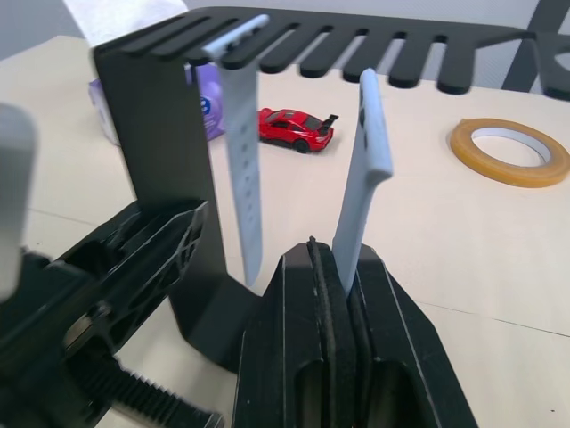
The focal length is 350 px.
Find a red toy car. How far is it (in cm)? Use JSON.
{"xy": [289, 128], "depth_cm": 35.1}
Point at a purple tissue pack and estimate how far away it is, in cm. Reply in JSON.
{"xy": [212, 97], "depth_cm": 33.4}
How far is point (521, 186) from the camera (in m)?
0.327
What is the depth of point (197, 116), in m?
0.132
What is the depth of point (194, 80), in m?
0.123
